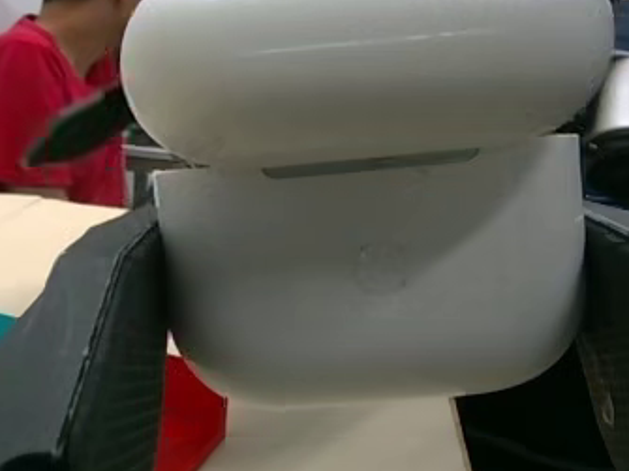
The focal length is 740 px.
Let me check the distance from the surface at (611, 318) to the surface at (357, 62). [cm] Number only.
4.1
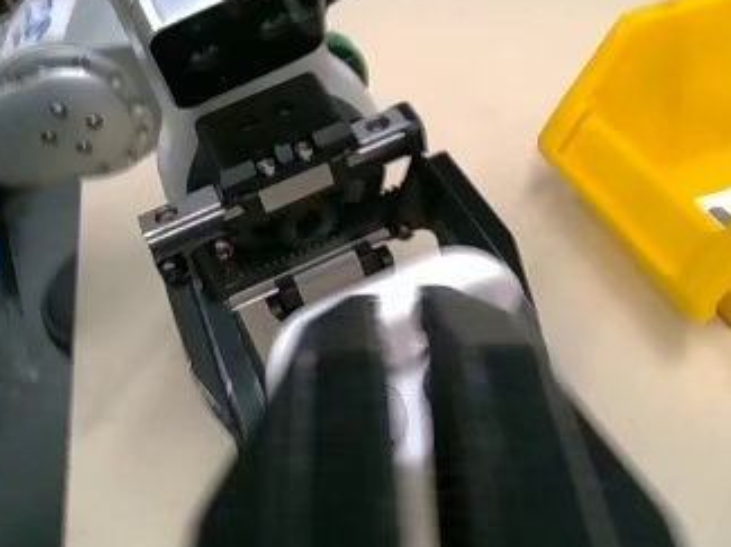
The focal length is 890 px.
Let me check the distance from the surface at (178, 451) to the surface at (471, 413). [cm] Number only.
26.2
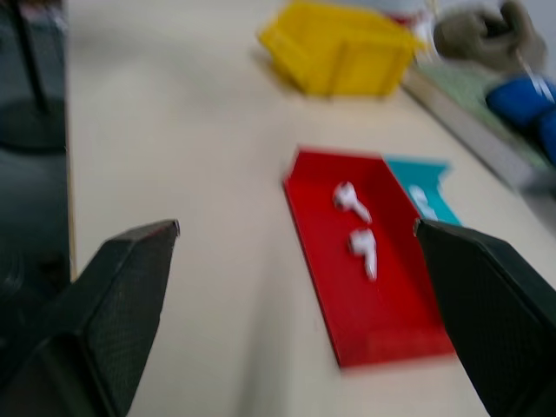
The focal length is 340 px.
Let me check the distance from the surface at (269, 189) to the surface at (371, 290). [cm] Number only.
10.5
